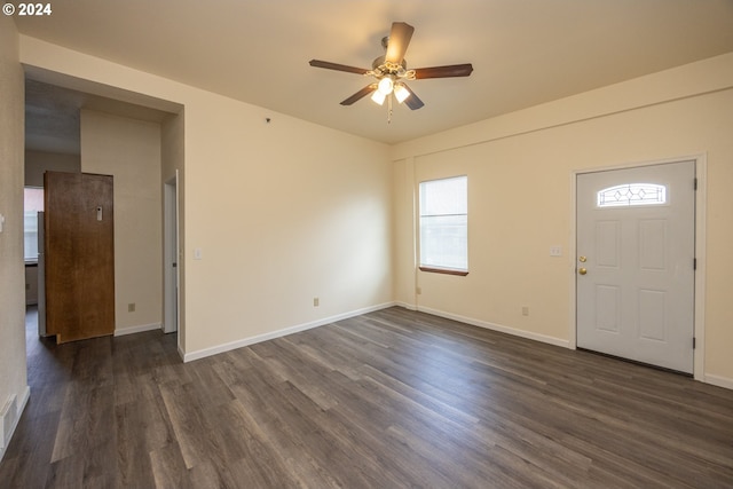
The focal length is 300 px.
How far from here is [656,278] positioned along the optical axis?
10.0ft

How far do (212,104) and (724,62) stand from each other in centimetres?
495

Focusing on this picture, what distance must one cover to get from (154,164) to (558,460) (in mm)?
5591

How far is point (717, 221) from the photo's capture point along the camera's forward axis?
9.02ft

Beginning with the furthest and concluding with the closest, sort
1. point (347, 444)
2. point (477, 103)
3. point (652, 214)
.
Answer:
point (477, 103), point (652, 214), point (347, 444)

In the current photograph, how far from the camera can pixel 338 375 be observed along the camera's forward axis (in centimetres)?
297

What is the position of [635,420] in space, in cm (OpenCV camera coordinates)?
(199, 130, 222)

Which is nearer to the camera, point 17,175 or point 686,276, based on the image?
point 17,175

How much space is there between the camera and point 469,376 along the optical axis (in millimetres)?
2928

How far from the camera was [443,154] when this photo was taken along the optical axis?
15.7ft

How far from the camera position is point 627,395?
8.39ft

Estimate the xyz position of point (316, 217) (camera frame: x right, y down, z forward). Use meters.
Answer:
(-0.73, -0.40, 4.42)

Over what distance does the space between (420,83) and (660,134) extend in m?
2.43

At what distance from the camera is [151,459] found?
188 cm

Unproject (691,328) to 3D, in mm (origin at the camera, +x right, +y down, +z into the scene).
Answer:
(3105, 799, 2877)

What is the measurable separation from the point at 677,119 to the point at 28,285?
33.3 feet

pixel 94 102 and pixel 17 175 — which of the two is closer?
pixel 17 175

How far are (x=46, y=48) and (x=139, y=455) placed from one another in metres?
3.26

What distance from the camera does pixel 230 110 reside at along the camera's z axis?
355cm

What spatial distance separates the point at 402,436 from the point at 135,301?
422cm

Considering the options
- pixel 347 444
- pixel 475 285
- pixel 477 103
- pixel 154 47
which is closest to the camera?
pixel 347 444

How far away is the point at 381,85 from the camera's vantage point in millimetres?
2305
